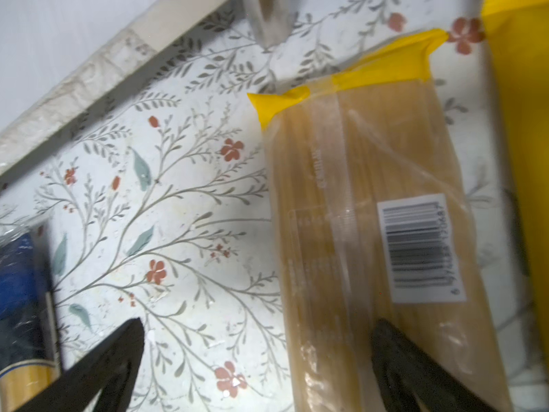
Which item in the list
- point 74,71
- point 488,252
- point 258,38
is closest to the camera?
point 74,71

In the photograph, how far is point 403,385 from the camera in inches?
3.32

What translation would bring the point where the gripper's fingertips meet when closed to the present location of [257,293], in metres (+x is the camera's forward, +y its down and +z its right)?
(0.037, -0.002, -0.002)

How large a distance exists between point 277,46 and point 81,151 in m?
0.163

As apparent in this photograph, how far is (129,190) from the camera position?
0.510 feet

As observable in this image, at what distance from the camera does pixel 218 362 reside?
135 mm

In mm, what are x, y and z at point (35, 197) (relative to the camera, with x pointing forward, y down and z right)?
(176, -7, -200)

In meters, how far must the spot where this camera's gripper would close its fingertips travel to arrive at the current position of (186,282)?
0.067

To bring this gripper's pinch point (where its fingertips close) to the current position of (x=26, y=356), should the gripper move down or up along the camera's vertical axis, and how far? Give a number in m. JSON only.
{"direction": "down", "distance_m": 0.047}

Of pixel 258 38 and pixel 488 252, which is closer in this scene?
pixel 488 252

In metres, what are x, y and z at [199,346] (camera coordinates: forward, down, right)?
(0.138, 0.080, -0.046)

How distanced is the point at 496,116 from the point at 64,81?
18.9cm

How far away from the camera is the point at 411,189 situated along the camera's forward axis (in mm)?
92

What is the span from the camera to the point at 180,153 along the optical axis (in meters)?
0.148

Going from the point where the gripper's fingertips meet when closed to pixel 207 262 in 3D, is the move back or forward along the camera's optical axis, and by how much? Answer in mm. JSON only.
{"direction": "forward", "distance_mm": 45}

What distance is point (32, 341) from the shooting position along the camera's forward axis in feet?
0.486

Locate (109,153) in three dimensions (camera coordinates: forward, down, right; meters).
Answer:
(0.161, -0.036, -0.123)

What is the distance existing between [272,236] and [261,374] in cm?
7.2

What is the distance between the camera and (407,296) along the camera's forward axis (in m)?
0.089

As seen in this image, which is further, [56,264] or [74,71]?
[56,264]

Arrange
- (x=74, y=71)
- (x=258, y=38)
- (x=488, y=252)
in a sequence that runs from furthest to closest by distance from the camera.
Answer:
(x=258, y=38) → (x=488, y=252) → (x=74, y=71)

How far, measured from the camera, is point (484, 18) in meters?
0.105

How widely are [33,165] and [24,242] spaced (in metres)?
0.066

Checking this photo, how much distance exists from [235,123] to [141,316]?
133 mm

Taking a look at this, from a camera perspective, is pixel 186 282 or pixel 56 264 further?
pixel 56 264

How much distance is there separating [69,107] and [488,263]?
20.0 centimetres

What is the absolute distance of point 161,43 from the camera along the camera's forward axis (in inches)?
3.62
